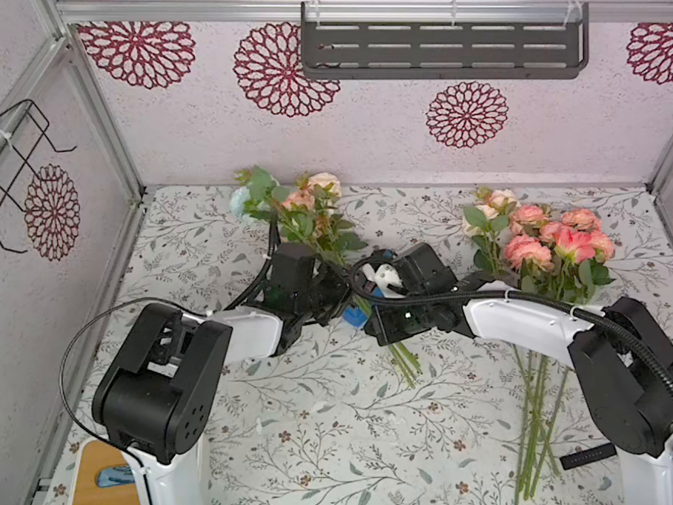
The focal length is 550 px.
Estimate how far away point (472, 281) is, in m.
0.73
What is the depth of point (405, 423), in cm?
89.8
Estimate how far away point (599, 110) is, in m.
1.14
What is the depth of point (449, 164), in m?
1.24
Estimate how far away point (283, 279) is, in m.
0.78
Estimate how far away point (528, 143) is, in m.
1.21
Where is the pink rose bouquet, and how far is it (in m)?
(530, 242), 1.062 m
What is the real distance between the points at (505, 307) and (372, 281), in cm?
28.7
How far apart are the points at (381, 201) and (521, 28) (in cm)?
45.4
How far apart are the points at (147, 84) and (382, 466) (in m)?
0.82
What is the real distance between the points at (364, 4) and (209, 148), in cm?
47.4
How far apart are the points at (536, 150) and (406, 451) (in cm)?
70.4
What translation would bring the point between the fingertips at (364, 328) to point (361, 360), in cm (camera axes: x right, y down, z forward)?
-0.6, 6.0, 2.9
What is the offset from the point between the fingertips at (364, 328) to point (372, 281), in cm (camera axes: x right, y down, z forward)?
1.4, -8.5, -5.4
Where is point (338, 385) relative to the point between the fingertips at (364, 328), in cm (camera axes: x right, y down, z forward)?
-4.4, 9.7, -0.3
